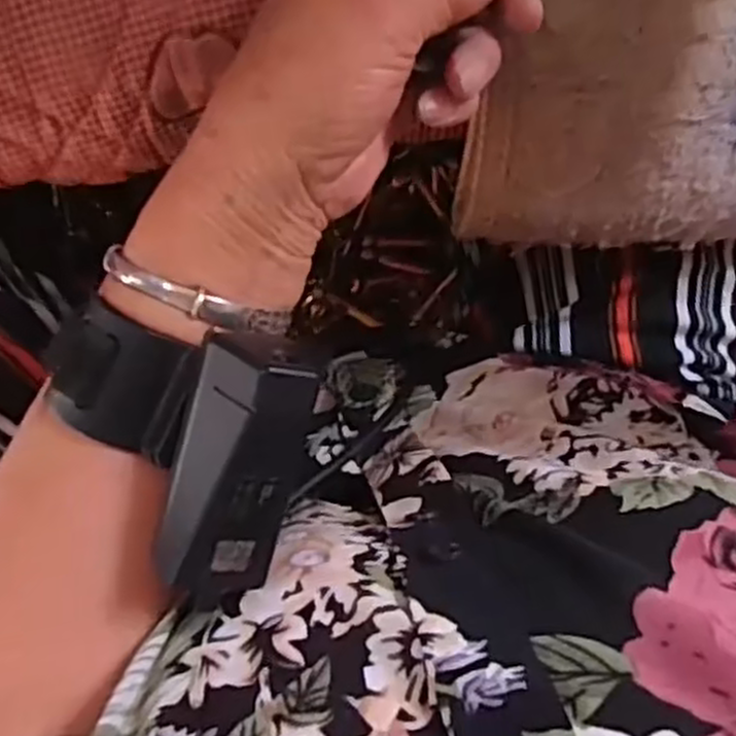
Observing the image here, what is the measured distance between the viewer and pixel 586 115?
0.939 feet

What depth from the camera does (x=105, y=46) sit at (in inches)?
10.22

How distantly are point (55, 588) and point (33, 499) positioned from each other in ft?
0.085

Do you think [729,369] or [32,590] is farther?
[729,369]

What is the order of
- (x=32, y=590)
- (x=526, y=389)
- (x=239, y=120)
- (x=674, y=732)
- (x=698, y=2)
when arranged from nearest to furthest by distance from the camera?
(x=674, y=732)
(x=239, y=120)
(x=32, y=590)
(x=698, y=2)
(x=526, y=389)

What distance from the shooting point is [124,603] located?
0.237 metres

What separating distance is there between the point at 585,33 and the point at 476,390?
0.153m

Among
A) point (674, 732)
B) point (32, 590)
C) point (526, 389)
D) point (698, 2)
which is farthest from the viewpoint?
point (526, 389)

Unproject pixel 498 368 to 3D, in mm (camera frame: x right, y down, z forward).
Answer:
(58, -2, 353)

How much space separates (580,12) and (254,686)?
234 millimetres

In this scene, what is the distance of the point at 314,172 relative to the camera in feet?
0.736

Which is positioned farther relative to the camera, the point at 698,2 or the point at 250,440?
the point at 698,2

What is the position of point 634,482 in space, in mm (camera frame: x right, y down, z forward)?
(82, 34, 252)

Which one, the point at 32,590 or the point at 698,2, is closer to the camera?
the point at 32,590

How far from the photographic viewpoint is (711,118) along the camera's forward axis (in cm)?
29.6

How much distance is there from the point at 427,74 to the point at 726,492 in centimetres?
15.8

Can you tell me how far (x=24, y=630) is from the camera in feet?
0.772

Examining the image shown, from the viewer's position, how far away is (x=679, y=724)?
0.191 meters

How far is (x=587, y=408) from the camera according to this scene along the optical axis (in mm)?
334

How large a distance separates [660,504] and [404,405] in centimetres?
13.4

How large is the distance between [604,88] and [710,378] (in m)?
0.161

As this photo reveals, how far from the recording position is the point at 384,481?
0.296m

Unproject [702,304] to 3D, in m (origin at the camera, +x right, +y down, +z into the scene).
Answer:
(0.157, -0.032, 0.374)
